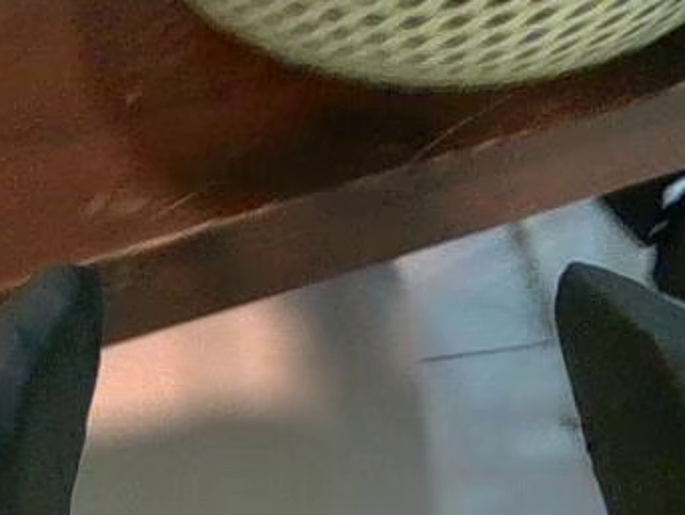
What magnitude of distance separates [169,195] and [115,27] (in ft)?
0.286

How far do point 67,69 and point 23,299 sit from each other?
22.2cm

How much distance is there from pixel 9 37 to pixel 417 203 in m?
0.169

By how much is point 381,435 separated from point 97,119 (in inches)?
11.13

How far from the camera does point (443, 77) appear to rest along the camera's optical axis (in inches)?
9.42

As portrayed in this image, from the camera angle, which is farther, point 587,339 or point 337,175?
point 337,175

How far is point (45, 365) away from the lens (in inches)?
3.25

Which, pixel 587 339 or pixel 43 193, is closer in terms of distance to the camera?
pixel 587 339

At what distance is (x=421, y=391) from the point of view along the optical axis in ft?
1.652

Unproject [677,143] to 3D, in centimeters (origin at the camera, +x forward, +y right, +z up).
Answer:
(27.8, 10.9, 3.8)

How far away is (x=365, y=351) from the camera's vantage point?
0.523 m

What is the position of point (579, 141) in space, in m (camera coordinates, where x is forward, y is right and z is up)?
(0.261, 0.072, 0.036)

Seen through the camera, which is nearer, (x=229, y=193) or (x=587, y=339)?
(x=587, y=339)

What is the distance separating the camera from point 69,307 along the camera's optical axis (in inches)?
3.61

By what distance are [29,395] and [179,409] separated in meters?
0.448

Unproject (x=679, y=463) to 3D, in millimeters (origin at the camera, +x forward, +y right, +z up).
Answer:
(81, 31, -19)

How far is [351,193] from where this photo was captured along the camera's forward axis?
249 millimetres

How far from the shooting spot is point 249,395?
1.687ft

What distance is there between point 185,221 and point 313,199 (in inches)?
1.54

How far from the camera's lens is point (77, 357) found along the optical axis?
95 mm

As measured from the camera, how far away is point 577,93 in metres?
0.256
